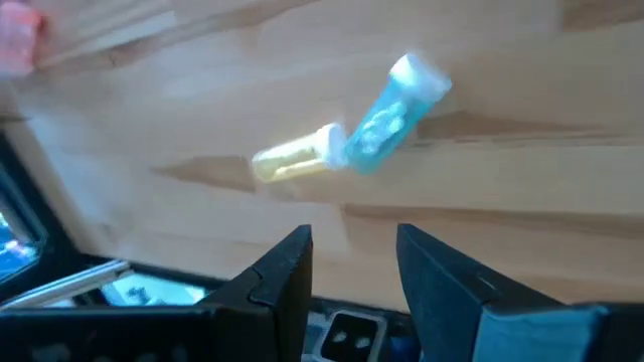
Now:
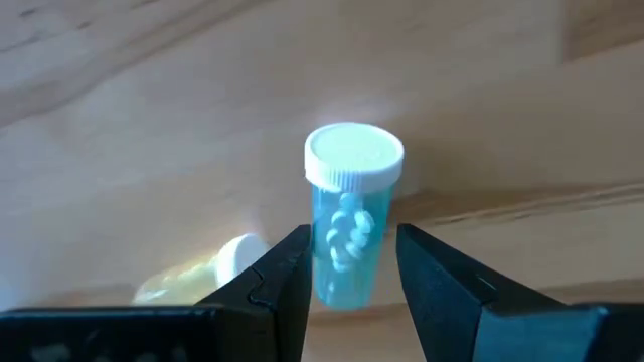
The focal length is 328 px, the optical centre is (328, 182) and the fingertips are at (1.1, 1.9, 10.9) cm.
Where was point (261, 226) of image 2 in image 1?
[344, 119]
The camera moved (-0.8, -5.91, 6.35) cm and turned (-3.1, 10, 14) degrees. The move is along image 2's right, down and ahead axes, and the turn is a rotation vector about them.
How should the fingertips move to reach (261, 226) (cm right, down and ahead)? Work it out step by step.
Same point in image 1: (344, 119)
Lens distortion: small
Corrected for the turn = (344, 119) rotated by (3.1, -10, -14) degrees = (269, 105)
Disparity in y = 105 - 226 = -121 px
Pixels from centre = 105 - 182 = -77 px
Depth = (focal length * move down - pixels from centre * move ahead) / disparity = (328 * (-5.91) - (-77) * 6.35) / (-121) = (-1938.48 - (-488.95)) / (-121) = -1449.53 / (-121) = 12.0 cm
Right of the camera = (x - centre x) * depth / focal length = (261 - 328) * 12.0 / 328 = -2.5 cm
Down from the camera = (y - centre y) * depth / focal length = (226 - 182) * 12.0 / 328 = 1.6 cm
Offset = (right, down, depth) - fingertips = (-2.5, 1.6, 12.0) - (1.1, 1.9, 10.9) = (-3.6, -0.3, 1.1) cm
Would closing now pinch that exact spot? maybe
